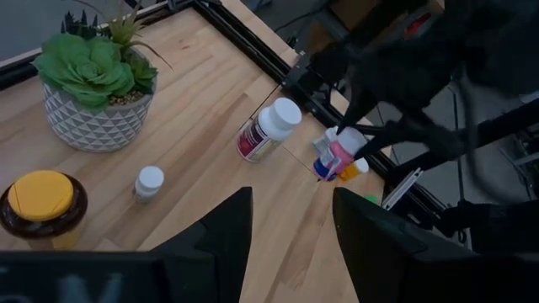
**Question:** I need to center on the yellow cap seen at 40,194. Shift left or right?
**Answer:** left

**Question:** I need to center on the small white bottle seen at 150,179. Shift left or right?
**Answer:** left

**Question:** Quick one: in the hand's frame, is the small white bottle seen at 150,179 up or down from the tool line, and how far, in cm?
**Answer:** 10.9 down

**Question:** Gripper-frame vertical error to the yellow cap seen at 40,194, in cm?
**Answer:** 6.7 down

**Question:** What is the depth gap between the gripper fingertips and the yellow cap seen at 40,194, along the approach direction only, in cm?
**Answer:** 12.8

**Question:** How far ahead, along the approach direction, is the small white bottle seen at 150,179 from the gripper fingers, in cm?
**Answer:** 25.0

